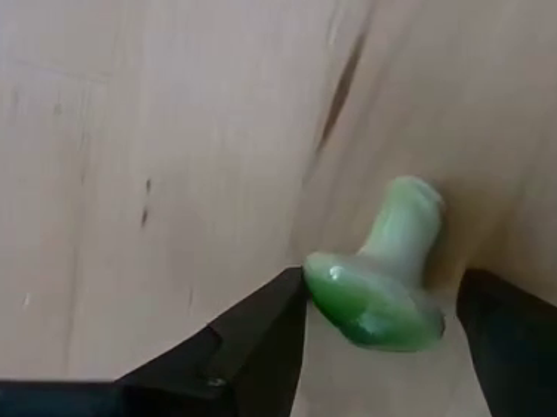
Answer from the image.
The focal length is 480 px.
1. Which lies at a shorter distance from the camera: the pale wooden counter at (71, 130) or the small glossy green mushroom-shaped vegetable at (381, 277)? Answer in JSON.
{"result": "small glossy green mushroom-shaped vegetable"}
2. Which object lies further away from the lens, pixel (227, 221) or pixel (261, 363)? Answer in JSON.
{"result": "pixel (227, 221)"}
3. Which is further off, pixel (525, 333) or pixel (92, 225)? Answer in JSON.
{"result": "pixel (92, 225)"}
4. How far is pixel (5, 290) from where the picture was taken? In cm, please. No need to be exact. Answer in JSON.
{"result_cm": 12}
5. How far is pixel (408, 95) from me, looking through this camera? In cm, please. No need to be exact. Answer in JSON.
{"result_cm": 9}
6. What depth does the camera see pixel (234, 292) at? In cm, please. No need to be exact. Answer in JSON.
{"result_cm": 11}
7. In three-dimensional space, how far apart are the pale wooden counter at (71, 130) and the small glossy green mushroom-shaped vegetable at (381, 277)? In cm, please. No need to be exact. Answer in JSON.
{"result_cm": 7}
